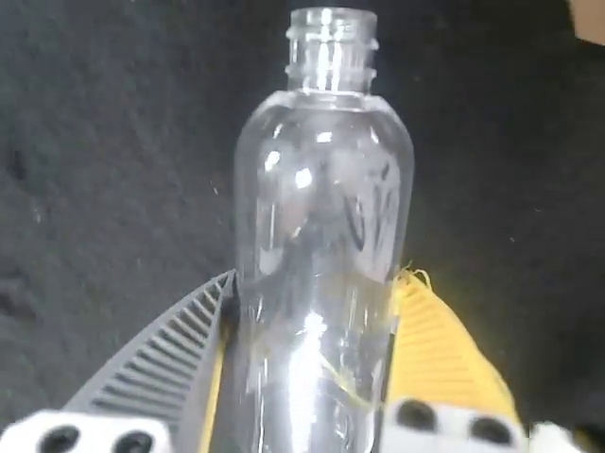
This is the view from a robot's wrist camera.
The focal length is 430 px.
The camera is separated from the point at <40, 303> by 17 centimeters.
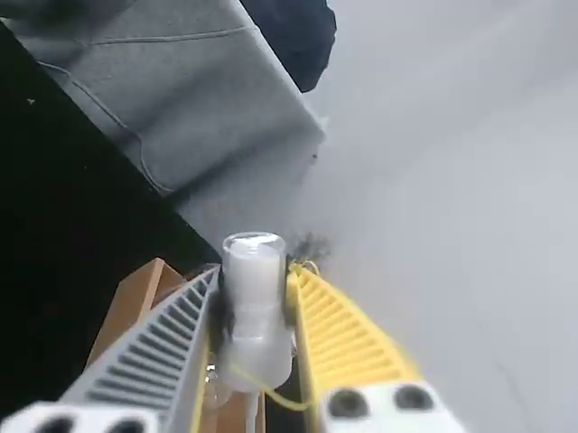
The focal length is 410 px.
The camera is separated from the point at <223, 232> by 68 centimeters.
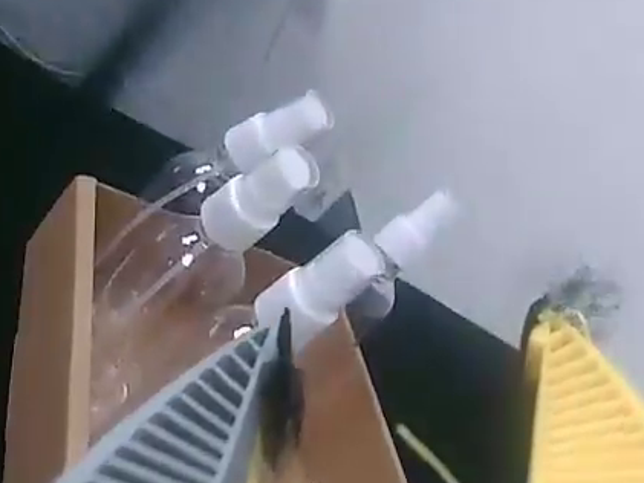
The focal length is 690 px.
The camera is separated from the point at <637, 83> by 95 centimeters.
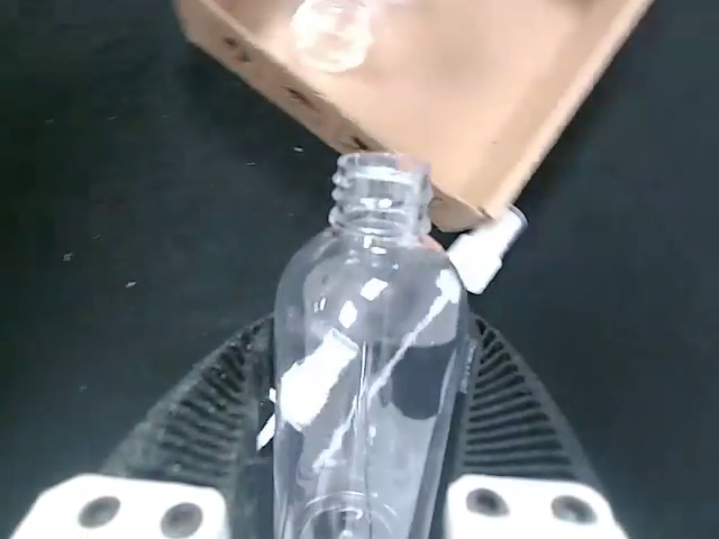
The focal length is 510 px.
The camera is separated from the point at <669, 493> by 26 centimeters.
